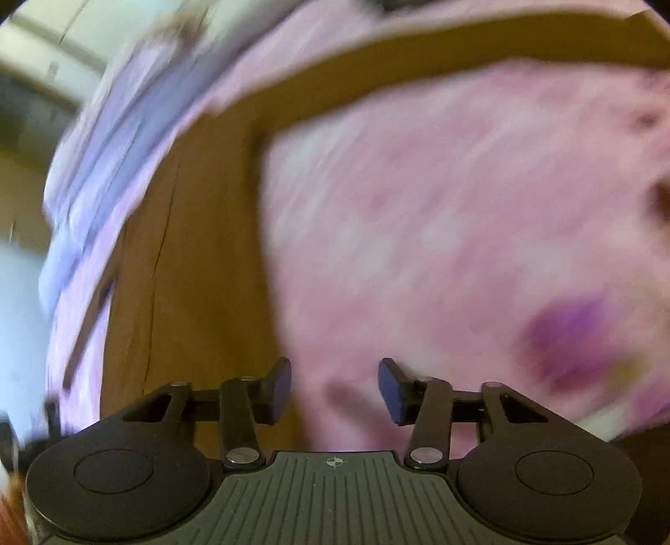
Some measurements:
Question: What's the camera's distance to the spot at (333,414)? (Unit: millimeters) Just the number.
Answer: 173

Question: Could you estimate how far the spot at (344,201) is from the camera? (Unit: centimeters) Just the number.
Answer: 22.1

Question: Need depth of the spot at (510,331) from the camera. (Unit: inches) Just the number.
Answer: 5.2

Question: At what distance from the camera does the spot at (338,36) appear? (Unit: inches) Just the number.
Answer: 13.0

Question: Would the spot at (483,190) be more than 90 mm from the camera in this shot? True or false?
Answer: True.

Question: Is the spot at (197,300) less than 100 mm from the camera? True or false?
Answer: False.

